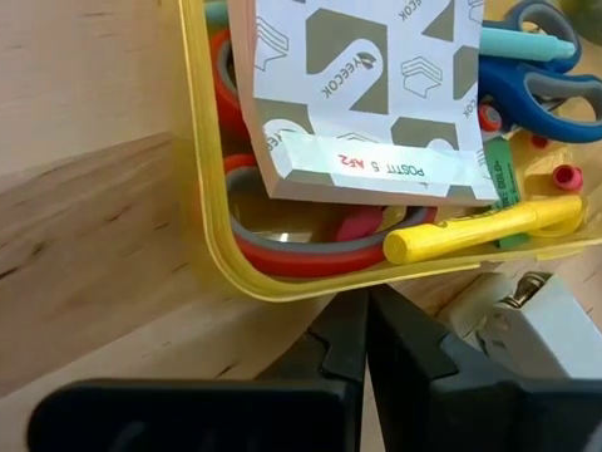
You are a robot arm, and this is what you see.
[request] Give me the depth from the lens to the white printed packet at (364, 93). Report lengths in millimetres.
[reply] 108 millimetres
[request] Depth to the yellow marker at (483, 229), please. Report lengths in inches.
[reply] 4.6 inches
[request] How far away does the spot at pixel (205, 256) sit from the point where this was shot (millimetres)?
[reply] 111 millimetres
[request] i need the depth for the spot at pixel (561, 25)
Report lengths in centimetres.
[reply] 15.5 centimetres
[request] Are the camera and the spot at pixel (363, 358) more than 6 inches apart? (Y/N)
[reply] N
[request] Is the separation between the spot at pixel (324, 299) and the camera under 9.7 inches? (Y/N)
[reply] Y
